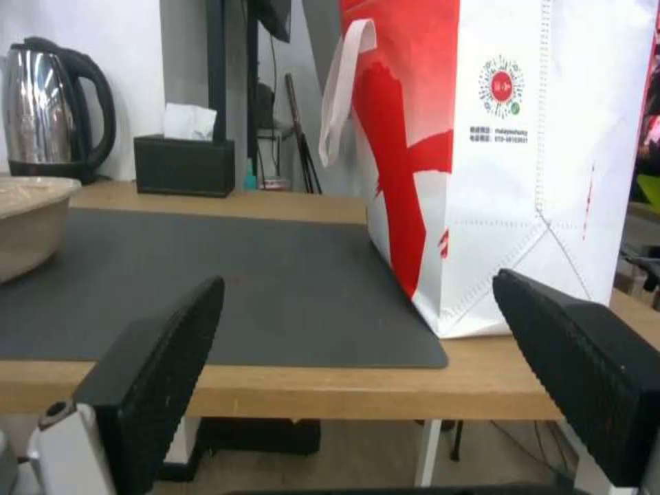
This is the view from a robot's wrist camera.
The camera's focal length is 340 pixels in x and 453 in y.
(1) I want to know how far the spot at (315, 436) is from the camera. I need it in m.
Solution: About 1.241 m
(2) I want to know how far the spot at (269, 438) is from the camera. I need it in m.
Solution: About 1.226 m
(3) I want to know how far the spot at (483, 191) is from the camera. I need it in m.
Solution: About 0.314 m
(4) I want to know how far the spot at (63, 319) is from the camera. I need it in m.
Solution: About 0.321 m
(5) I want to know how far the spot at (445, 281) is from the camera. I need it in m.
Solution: About 0.330 m
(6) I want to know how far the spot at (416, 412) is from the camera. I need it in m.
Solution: About 0.278 m
